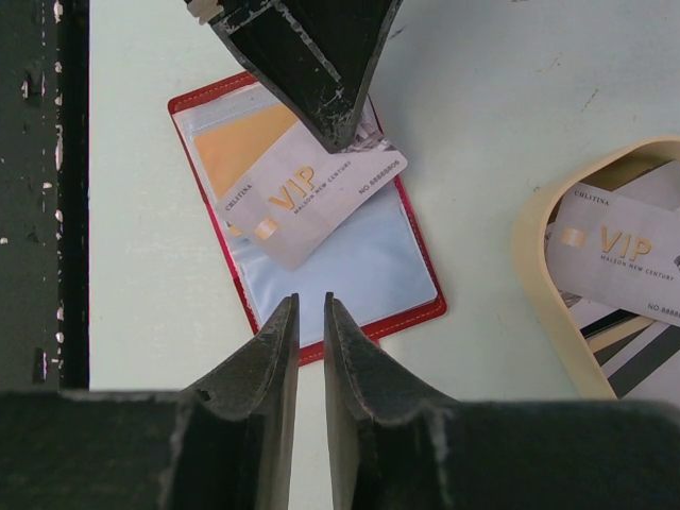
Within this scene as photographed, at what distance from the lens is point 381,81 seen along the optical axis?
0.251 meters

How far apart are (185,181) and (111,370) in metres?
0.113

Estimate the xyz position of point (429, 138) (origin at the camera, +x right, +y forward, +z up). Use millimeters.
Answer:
(49, 253, 64)

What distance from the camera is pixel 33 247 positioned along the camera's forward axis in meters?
0.240

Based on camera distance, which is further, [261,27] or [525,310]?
[525,310]

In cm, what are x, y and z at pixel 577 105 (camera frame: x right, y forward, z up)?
(13.0, 25.8, 8.2)

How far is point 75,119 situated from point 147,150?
0.043m

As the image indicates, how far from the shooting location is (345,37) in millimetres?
168

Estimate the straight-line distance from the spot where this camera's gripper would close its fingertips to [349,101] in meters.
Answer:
0.091

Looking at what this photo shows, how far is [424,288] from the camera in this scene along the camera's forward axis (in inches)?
9.99

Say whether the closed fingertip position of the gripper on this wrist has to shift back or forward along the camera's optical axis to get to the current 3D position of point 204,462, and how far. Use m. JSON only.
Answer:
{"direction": "back", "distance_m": 0.113}

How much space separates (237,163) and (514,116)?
0.502ft

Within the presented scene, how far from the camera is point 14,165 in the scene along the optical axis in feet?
0.781

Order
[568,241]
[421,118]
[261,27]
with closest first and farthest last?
1. [261,27]
2. [568,241]
3. [421,118]

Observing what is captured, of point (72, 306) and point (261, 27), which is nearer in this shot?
point (261, 27)

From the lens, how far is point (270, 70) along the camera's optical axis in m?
0.173

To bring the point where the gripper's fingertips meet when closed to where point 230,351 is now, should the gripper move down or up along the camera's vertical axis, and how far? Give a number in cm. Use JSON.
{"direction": "down", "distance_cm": 3.6}

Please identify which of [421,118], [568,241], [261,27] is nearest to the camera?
[261,27]

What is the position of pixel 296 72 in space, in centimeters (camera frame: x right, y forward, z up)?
(-1.7, 17.8, 7.1)

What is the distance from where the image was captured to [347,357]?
94mm

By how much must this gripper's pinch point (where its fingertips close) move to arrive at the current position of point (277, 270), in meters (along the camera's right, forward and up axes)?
(-0.024, 0.097, 0.009)

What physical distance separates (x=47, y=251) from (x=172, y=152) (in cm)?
8.7

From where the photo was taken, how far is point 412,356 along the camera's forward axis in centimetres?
25.6

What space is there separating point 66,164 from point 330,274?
157mm

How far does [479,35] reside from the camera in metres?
0.254

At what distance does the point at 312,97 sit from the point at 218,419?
168 mm
